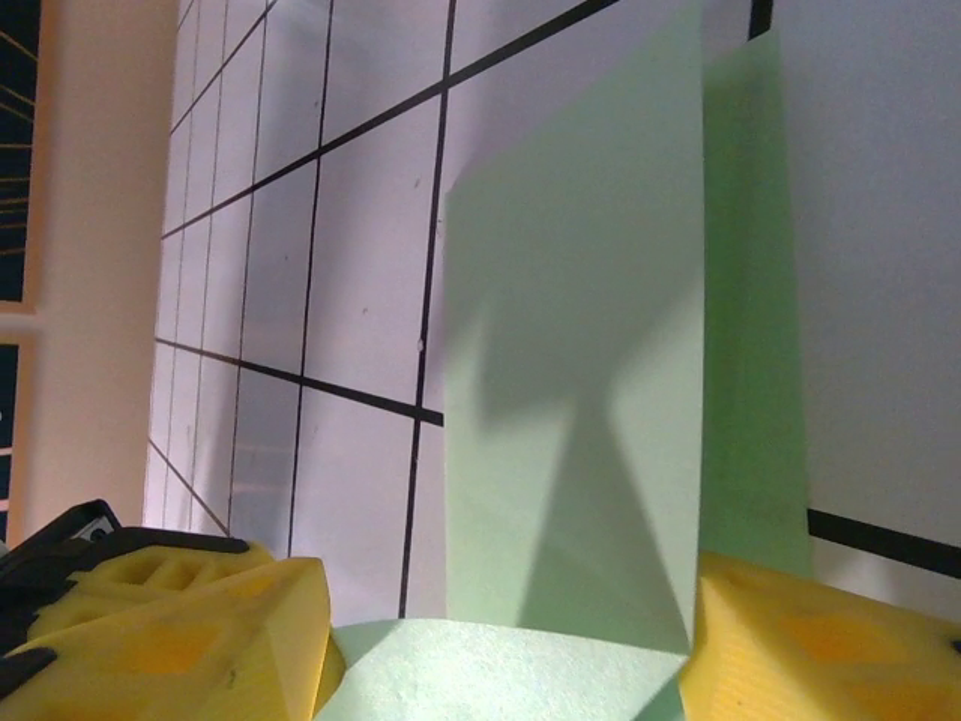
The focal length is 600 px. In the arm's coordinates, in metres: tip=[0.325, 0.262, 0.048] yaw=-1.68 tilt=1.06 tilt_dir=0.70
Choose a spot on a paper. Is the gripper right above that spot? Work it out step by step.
Paper: at (586, 374)
Where the gripper would land: (630, 564)
Offset right in the picture ≈ -0.008 m
Offset up in the picture ≈ 0.037 m
Picture right, in the arm's axes = (cos(yaw), sin(yaw)) = (cos(-1.68), sin(-1.68)) = (-0.109, -0.994)
Picture up, in the arm's axes = (-sin(yaw), cos(yaw)) = (0.994, -0.109)
Move = offset right × picture right + offset up × picture up = -0.008 × (-0.109, -0.994) + 0.037 × (0.994, -0.109) = (0.038, 0.004) m
Target = tip + move = (0.325, 0.262) + (0.038, 0.004) = (0.363, 0.266) m
Distance to move = √(0.038² + 0.004²) = 0.038 m
Lined up (within 0.02 m)? 0.038 ≥ 0.02, so no
